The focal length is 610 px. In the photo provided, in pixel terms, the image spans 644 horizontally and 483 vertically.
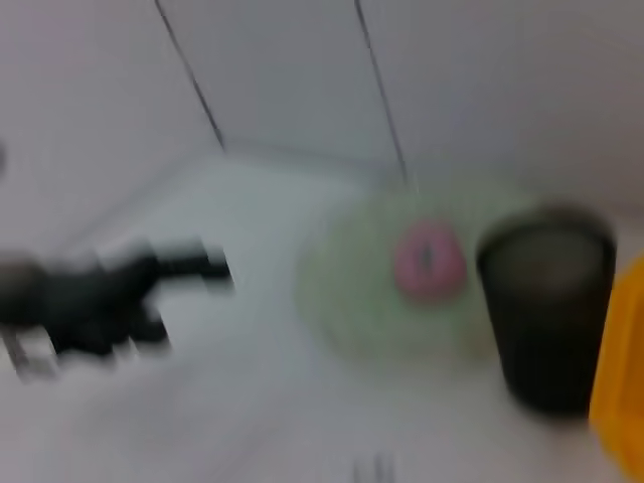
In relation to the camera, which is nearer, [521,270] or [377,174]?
[521,270]

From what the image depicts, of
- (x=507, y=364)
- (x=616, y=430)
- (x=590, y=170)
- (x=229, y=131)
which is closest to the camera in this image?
(x=616, y=430)

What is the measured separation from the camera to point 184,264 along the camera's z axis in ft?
1.517

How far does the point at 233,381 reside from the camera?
0.530 m

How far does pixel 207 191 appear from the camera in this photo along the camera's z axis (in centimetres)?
87.0

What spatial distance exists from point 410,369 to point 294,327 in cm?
13.2

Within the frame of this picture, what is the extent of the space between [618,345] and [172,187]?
73.2 centimetres

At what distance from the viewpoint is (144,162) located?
958 millimetres

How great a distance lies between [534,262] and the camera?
36.8 centimetres

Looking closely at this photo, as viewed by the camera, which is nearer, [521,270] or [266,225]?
[521,270]

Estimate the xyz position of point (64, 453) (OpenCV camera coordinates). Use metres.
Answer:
(-0.228, 0.182, 0.532)

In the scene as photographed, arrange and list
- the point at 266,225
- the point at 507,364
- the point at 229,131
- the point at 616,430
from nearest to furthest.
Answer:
the point at 616,430 → the point at 507,364 → the point at 266,225 → the point at 229,131

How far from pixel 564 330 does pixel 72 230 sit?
757 mm

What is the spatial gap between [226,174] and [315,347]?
1.418 feet

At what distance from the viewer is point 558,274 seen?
35.8 cm

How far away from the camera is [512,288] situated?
1.187ft

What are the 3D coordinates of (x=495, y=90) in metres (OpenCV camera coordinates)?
(0.153, -0.140, 0.563)

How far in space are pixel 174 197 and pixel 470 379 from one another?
0.577 m

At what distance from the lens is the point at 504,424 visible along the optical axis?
407 mm

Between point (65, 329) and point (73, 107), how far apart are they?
53.3 cm

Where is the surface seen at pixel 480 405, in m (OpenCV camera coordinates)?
(0.105, 0.113, 0.426)

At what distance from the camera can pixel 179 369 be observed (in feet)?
1.870

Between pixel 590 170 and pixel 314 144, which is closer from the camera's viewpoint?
pixel 590 170
